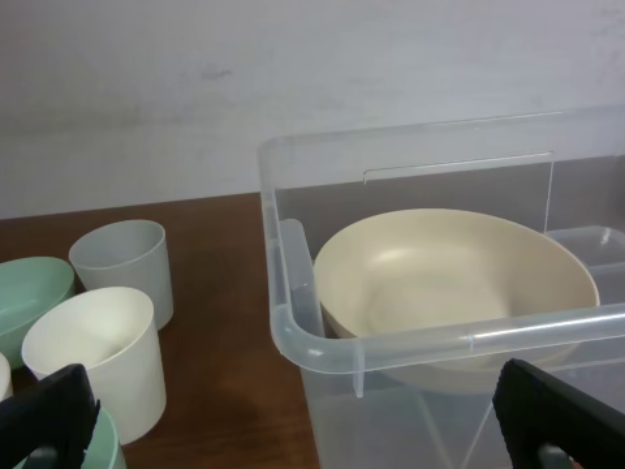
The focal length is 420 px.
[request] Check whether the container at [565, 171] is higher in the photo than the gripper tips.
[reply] Yes.
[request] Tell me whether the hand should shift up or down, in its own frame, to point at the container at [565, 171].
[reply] Move the gripper down.
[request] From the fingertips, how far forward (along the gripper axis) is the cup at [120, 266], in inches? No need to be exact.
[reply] Close to 8 inches.
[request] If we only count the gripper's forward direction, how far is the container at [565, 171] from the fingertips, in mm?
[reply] I'd say 338 millimeters.
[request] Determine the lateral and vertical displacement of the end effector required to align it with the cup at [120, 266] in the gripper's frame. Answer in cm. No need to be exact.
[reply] Go 14 centimeters to the left and 9 centimeters down.
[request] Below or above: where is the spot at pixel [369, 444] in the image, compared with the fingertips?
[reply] The spot at pixel [369, 444] appears below the fingertips in the image.
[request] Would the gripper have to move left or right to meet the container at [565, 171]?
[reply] The answer is right.
